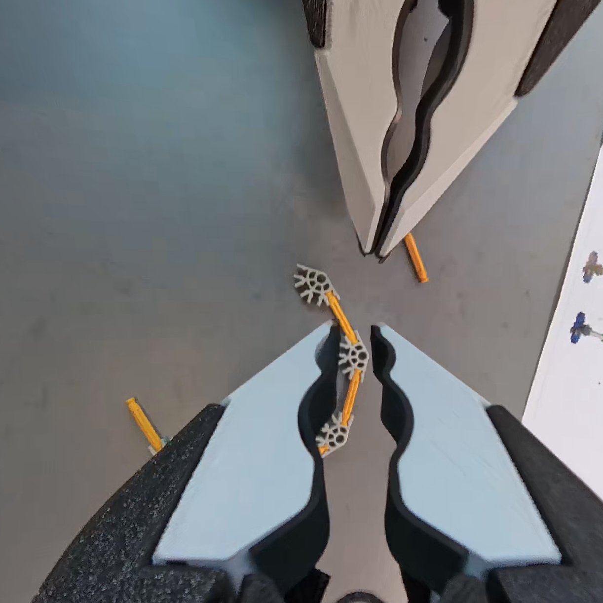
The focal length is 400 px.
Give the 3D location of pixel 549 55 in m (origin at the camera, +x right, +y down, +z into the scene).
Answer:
(0.070, -0.067, 0.114)

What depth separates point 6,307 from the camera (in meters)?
0.174

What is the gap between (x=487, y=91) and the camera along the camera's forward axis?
0.120m

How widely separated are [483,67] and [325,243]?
8.6 centimetres

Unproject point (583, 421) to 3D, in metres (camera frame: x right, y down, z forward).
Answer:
(0.142, 0.060, 0.173)

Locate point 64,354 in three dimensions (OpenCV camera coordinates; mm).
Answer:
(-91, 23, 171)

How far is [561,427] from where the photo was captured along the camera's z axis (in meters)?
0.172

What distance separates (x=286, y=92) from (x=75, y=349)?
0.139 meters

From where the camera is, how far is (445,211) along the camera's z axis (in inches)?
7.37

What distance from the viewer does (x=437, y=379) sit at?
99 millimetres

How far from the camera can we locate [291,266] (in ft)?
0.593

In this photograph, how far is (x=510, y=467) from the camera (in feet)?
0.228

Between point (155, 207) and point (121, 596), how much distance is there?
0.499 ft

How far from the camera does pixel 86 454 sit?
0.165m

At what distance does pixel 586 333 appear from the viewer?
0.591 feet
